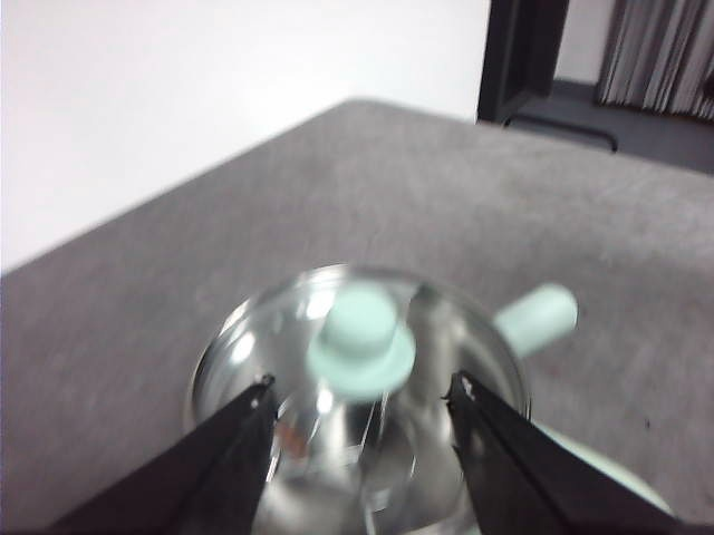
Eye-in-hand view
Pick the nearer of the point at 391,265 and the point at 44,406.
A) the point at 391,265
B) the point at 44,406
-> B
Pick the nearer of the point at 96,120 and the point at 64,383.
A) the point at 64,383
B) the point at 96,120
-> A
i need the depth for the point at 182,178
A) 704 mm
B) 497 mm
-> A
How far away from the viewer does the point at 301,225 sit?
A) 616 mm
B) 965 mm
C) 393 mm
-> A
